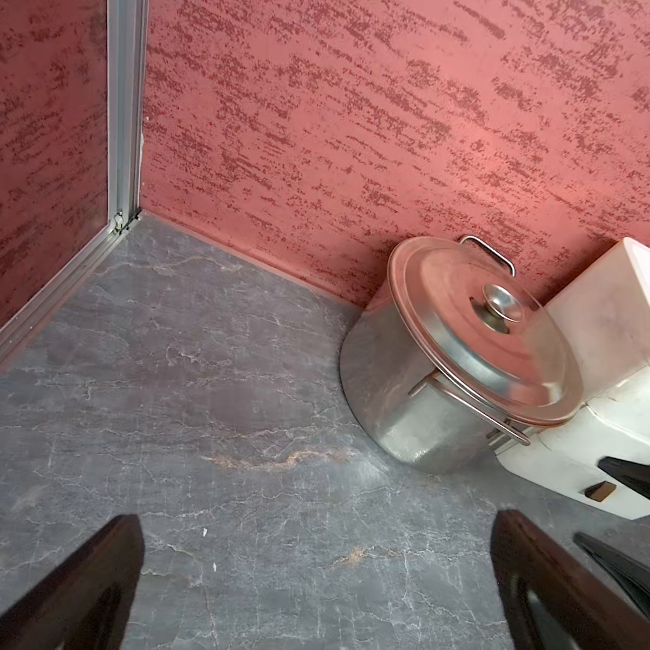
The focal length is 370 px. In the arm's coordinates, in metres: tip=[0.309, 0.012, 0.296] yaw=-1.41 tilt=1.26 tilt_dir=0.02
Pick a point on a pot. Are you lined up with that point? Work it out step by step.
Pot: at (459, 373)
Where the gripper would land if it went straight down: (176, 640)
Offset right in the picture ≈ 0.206 m
Offset up in the picture ≈ 0.187 m
Picture right, in the arm's axes = (cos(yaw), sin(yaw)) = (cos(-1.41), sin(-1.41)) = (0.160, -0.987)
Picture up, in the arm's axes = (-sin(yaw), cos(yaw)) = (0.987, 0.160)
Move = offset right × picture right + offset up × picture up = 0.206 × (0.160, -0.987) + 0.187 × (0.987, 0.160) = (0.218, -0.173) m
Goal = tip + move = (0.309, 0.012) + (0.218, -0.173) = (0.527, -0.161) m
Length of the move = √(0.218² + (-0.173)²) = 0.278 m
Lined up (within 0.02 m)? 0.278 ≥ 0.02, so no
